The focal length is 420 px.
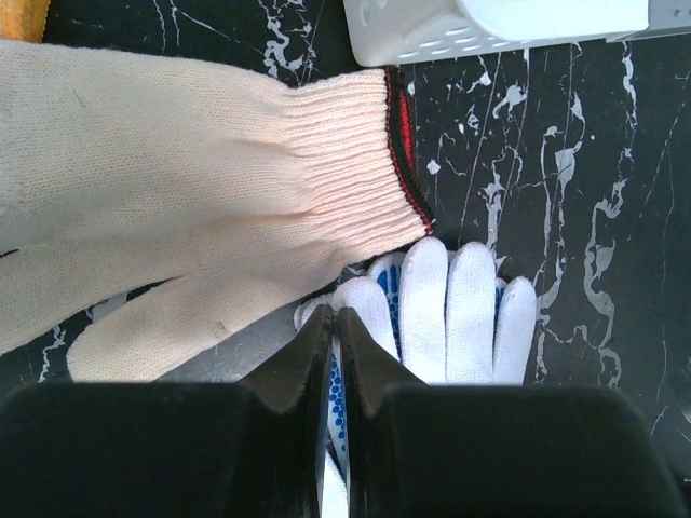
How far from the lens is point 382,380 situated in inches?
3.23

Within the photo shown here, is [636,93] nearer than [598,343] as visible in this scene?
Yes

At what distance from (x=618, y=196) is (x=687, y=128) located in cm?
6.4

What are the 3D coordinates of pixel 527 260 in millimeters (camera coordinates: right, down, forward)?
(101, -1, 224)

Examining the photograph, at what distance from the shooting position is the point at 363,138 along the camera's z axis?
17.5 centimetres

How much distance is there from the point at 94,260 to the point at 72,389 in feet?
0.44

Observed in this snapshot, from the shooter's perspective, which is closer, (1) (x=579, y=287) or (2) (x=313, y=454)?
(2) (x=313, y=454)

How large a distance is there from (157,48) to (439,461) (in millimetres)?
170

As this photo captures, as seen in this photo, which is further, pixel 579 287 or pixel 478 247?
pixel 579 287

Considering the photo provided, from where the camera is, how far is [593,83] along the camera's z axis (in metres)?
0.22

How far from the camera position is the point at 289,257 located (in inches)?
6.59

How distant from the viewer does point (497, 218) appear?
0.21m

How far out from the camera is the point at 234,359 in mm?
180

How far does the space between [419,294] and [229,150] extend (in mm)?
96

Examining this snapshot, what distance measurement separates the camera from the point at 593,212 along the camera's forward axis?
0.766 feet

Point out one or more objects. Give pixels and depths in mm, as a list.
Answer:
- cream glove (161, 206): 144 mm

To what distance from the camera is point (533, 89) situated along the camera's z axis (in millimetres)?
208

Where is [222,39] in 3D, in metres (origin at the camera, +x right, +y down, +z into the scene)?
(-0.043, -0.085, 0.159)
